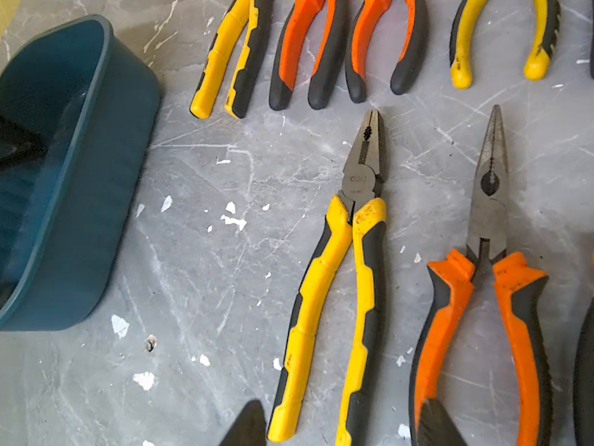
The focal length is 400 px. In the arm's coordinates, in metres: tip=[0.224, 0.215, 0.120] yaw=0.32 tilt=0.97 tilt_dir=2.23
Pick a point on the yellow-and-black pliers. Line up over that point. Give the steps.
Yellow-and-black pliers: at (355, 219)
Going straight down, the gripper lands at: (441, 407)
Offset right in the image ≈ -0.036 m
Offset up in the image ≈ 0.087 m
Image right, in the arm's axes = (cos(yaw), sin(yaw)) = (cos(0.32), sin(0.32)) = (0.949, 0.315)
Image up, in the arm's axes = (-sin(yaw), cos(yaw)) = (-0.315, 0.949)
Move = offset right * image right + offset up * image up = -0.036 * (0.949, 0.315) + 0.087 * (-0.315, 0.949) = (-0.062, 0.071) m
Target = tip + move = (0.224, 0.215) + (-0.062, 0.071) = (0.162, 0.286) m
Distance to move = sqrt((-0.062)^2 + 0.071^2) = 0.094 m
Lined up already (within 0.02 m)? 0.094 >= 0.02, so no
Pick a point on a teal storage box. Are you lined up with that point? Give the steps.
Teal storage box: at (49, 214)
Going straight down, the gripper lands at: (441, 407)
Offset right in the image ≈ -0.231 m
Offset up in the image ≈ 0.103 m
Image right, in the arm's axes = (cos(yaw), sin(yaw)) = (cos(0.32), sin(0.32)) = (0.949, 0.315)
Image up, in the arm's axes = (-sin(yaw), cos(yaw)) = (-0.315, 0.949)
Move = offset right * image right + offset up * image up = -0.231 * (0.949, 0.315) + 0.103 * (-0.315, 0.949) = (-0.252, 0.025) m
Target = tip + move = (0.224, 0.215) + (-0.252, 0.025) = (-0.028, 0.240) m
Distance to move = sqrt((-0.252)^2 + 0.025^2) = 0.253 m
Lined up (within 0.02 m)? 0.253 >= 0.02, so no
